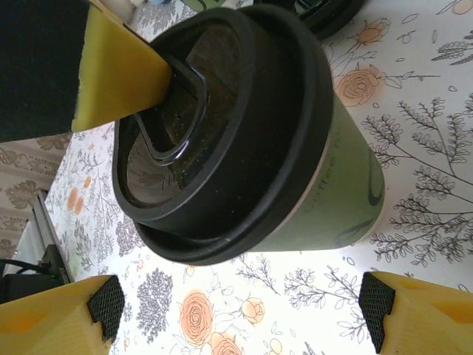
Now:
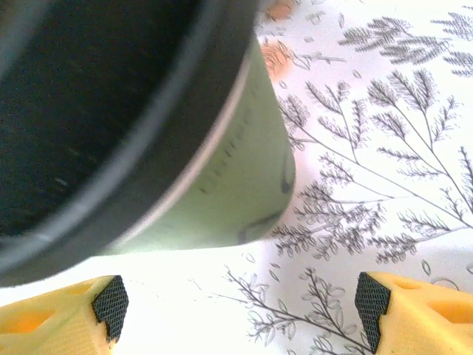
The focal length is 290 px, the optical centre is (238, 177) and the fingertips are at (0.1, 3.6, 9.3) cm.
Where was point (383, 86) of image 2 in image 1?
out of view
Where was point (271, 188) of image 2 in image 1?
[359, 203]
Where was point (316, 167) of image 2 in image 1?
[411, 181]
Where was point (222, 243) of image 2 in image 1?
[325, 248]
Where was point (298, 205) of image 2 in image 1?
[394, 215]
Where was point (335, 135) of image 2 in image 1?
[430, 150]
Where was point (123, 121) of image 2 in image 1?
[265, 182]
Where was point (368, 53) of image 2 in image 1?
[465, 66]
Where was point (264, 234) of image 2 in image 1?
[361, 240]
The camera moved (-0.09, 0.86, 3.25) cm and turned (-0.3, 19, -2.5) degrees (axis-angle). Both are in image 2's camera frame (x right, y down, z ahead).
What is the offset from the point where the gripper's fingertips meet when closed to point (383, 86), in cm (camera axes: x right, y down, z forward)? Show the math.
In image 1: out of view, so can't triangulate
Estimated depth ≈ 13.7 cm
Right of the camera = (x - centre x) · depth / focal length = (383 - 238) · 13.7 / 290 = 6.8 cm
Down from the camera = (y - centre y) · depth / focal length = (86 - 177) · 13.7 / 290 = -4.3 cm
From the fingertips = (right, down, depth) - fingertips = (6.8, -4.3, 13.7) - (0.1, 3.6, 9.3) = (6.7, -7.9, 4.4) cm
Between the fingers? no
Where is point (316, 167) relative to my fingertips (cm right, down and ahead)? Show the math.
In image 1: (411, 181)
Lens distortion: small, but there's too little parallax to triangulate reliably
Estimated depth ≈ 13.8 cm
Right of the camera = (x - centre x) · depth / focal length = (316 - 238) · 13.8 / 290 = 3.7 cm
Down from the camera = (y - centre y) · depth / focal length = (167 - 177) · 13.8 / 290 = -0.5 cm
From the fingertips = (right, down, depth) - fingertips = (3.7, -0.5, 13.8) - (0.1, 3.6, 9.3) = (3.6, -4.1, 4.5) cm
Between the fingers? no
